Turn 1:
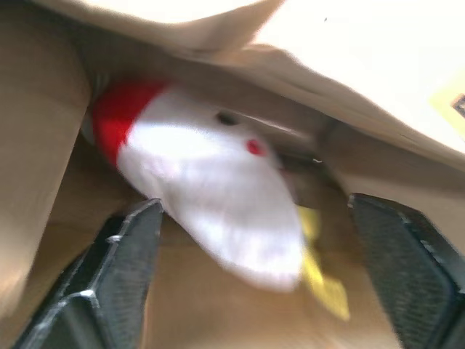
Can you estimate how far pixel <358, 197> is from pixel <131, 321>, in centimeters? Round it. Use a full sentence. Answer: The actual distance between pixel <131, 321> and pixel <358, 197> is close to 8cm.
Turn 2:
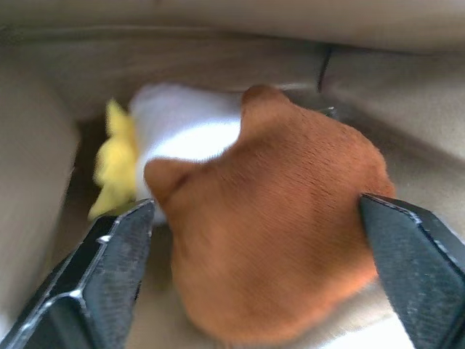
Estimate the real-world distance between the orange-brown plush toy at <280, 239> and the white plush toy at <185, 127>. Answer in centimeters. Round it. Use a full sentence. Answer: The segment joining the orange-brown plush toy at <280, 239> and the white plush toy at <185, 127> has a length of 7cm.
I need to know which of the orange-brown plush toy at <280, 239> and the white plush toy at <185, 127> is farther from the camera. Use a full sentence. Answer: Of the orange-brown plush toy at <280, 239> and the white plush toy at <185, 127>, the one with the larger depth is the white plush toy.
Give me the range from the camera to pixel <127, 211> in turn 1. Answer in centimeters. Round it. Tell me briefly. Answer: The depth of pixel <127, 211> in turn 1 is 8cm.
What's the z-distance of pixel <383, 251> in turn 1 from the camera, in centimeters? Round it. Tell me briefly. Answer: The camera is separated from pixel <383, 251> in turn 1 by 8cm.
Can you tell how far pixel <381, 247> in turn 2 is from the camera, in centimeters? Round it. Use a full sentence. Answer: The range from the camera to pixel <381, 247> in turn 2 is 9cm.
